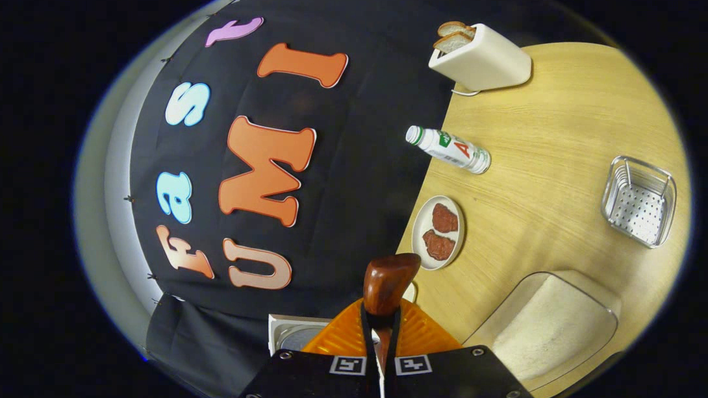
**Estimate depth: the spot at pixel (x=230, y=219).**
I'd say 27.1 in.

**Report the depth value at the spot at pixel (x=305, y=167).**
The spot at pixel (x=305, y=167) sits about 26.7 in away.

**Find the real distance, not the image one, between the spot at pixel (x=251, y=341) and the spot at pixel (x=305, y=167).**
About 38.9 in apart.

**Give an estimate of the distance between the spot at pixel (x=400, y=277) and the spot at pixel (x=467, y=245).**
Best guess: 15.7 in.

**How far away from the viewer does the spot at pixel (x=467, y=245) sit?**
About 16.3 in.

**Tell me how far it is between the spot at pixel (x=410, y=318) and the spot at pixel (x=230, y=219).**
Roughly 30.5 in.

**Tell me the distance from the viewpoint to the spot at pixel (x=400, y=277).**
About 4.0 in from the camera.

